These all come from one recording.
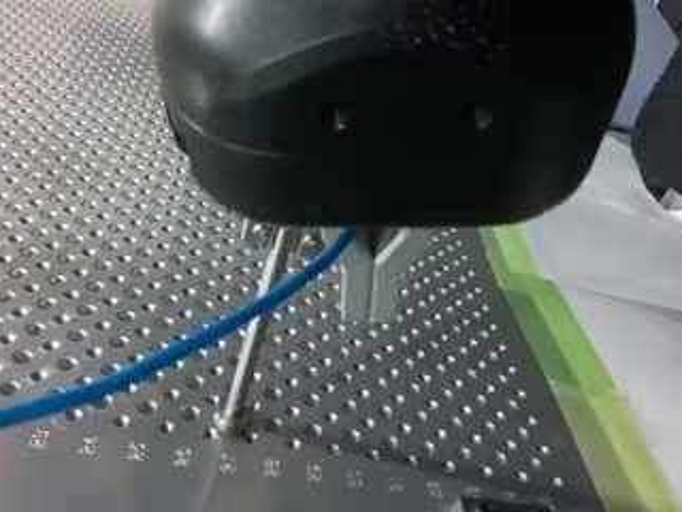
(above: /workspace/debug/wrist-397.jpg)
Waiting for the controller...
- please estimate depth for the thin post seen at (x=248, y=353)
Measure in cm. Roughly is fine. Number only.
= 28
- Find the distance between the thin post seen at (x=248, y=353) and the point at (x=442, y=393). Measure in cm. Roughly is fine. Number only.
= 14
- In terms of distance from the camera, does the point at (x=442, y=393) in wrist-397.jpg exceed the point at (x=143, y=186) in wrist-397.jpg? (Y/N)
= N.
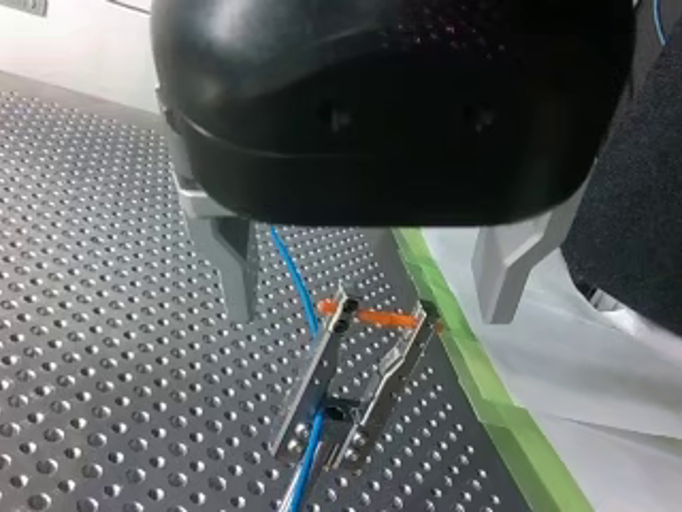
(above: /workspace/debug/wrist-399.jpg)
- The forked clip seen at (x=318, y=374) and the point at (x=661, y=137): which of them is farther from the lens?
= point at (x=661, y=137)
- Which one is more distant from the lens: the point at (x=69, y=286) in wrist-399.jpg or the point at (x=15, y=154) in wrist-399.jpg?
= point at (x=15, y=154) in wrist-399.jpg
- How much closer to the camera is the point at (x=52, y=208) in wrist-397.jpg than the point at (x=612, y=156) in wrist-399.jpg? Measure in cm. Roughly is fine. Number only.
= 46
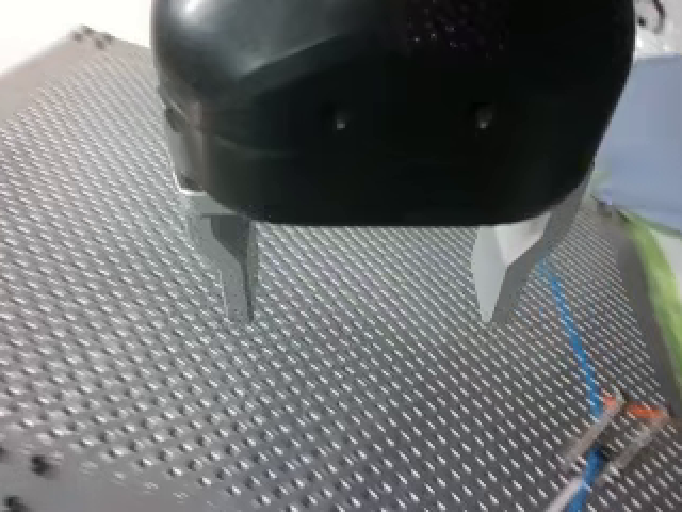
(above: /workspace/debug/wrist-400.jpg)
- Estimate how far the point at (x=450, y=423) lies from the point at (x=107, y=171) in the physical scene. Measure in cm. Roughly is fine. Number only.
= 42
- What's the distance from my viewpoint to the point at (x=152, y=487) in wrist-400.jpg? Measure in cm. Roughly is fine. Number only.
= 40
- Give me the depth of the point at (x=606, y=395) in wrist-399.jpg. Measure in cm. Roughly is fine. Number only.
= 58
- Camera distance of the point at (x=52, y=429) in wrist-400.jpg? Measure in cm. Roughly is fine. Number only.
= 41
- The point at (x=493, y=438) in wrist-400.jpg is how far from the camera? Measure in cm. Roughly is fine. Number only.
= 52
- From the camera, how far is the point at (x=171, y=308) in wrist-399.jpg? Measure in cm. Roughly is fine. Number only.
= 44
